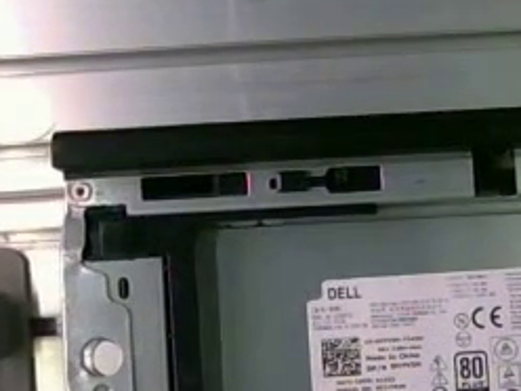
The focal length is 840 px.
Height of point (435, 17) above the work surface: 0.000 m
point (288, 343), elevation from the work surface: 0.159 m
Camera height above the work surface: 0.379 m
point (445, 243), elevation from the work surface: 0.159 m
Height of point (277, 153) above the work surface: 0.170 m
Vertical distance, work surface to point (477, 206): 0.160 m
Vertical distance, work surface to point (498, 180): 0.167 m
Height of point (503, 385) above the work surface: 0.158 m
